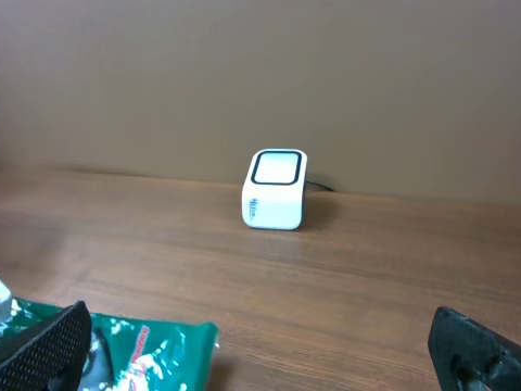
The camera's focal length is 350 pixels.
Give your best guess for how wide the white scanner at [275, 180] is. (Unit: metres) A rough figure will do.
0.09 metres
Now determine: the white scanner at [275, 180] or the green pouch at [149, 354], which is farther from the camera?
the white scanner
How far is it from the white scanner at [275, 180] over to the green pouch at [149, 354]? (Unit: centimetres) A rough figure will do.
31 centimetres
